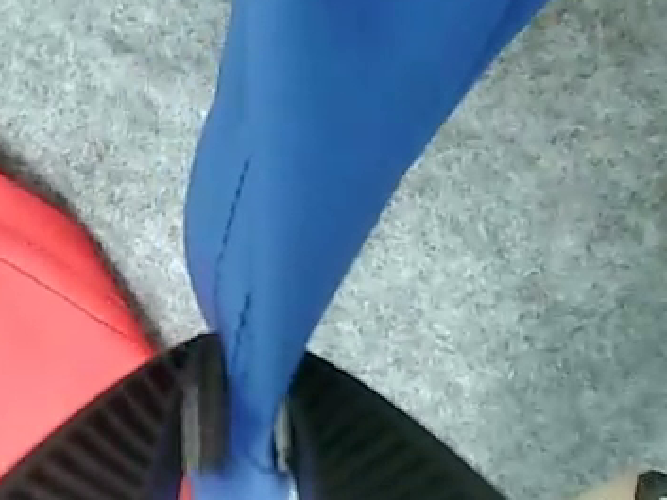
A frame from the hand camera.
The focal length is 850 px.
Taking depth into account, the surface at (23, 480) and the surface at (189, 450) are 1.1 in apart.
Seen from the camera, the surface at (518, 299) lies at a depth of 8.7 in.
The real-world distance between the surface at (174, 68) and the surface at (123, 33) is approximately 0.5 in.
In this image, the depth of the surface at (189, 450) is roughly 4.7 in.
